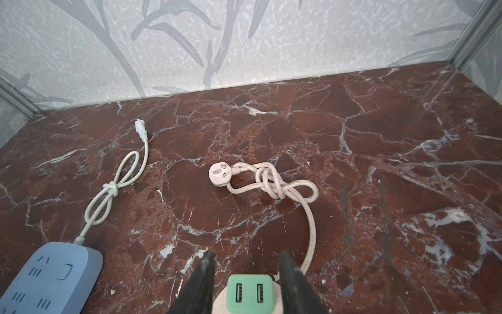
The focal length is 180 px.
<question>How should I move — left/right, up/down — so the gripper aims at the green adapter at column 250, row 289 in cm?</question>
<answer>right 0.6 / down 7.4</answer>
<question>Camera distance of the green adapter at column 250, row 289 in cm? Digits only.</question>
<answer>15.1</answer>
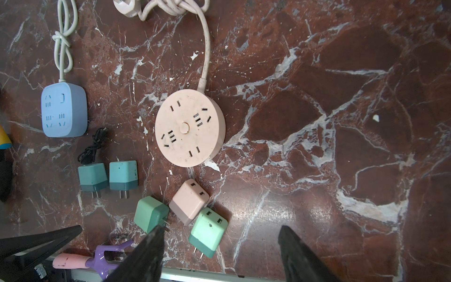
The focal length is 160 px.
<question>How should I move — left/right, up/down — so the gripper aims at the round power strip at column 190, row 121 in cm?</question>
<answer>left 3.7 / up 1.3</answer>
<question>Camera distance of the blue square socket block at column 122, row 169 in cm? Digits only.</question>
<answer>26.2</answer>
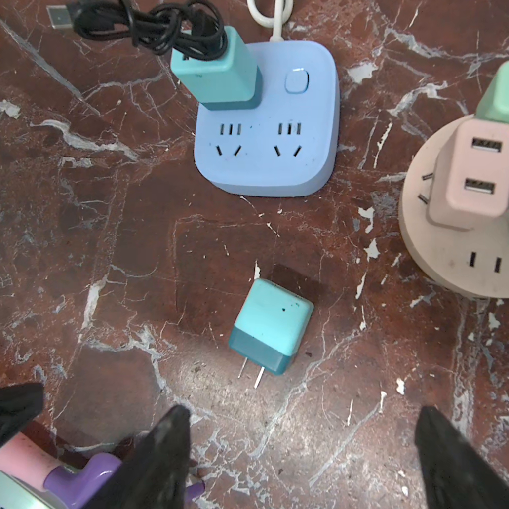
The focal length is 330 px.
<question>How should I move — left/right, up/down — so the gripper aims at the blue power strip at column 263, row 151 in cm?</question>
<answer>left 2.1 / up 3.2</answer>
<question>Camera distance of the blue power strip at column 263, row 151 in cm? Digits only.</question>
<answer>22.2</answer>
